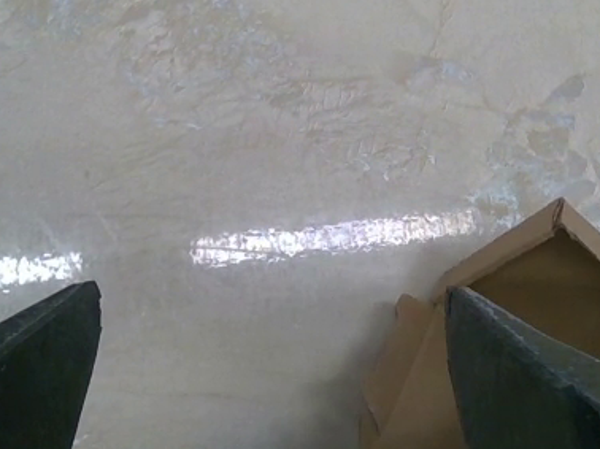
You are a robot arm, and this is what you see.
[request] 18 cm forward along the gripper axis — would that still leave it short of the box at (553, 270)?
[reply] no
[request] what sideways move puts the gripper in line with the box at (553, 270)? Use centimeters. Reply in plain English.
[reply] Probably 12.4 cm to the right.
